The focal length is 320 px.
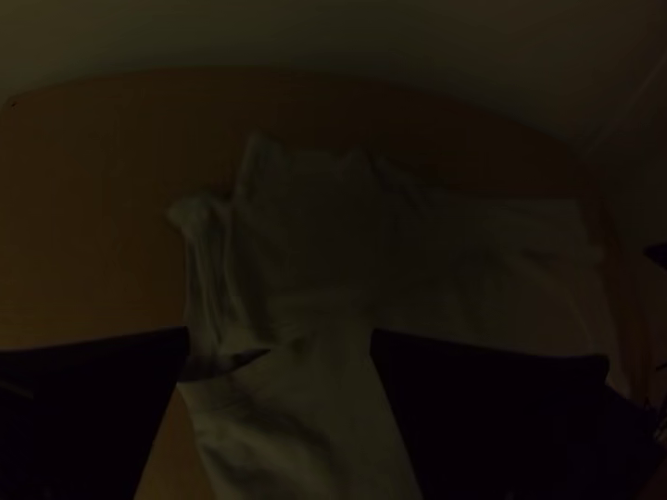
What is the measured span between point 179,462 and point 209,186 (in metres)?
0.232

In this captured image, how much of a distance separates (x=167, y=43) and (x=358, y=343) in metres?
0.430

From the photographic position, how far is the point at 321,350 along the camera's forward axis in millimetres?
230

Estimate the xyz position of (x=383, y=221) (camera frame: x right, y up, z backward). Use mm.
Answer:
(48, 27, -305)

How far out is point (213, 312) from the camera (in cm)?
21.6

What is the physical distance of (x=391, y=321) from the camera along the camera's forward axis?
0.857ft

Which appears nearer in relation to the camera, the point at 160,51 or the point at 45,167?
the point at 45,167

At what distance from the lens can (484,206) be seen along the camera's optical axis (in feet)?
1.248

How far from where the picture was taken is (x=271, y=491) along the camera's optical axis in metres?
0.167

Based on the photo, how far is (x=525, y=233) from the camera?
0.390 metres

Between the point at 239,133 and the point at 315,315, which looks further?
the point at 239,133

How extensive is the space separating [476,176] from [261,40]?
1.162ft

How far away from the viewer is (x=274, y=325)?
0.744 feet

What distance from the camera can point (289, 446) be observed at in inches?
7.34

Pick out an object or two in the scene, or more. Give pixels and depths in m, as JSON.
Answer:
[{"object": "wrinkled cloth", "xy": [320, 268], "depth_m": 0.261}]

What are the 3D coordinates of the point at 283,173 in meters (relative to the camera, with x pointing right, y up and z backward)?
(-0.046, 0.073, -0.297)

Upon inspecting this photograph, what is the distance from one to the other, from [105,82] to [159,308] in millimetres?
343

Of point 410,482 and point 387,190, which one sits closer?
point 410,482
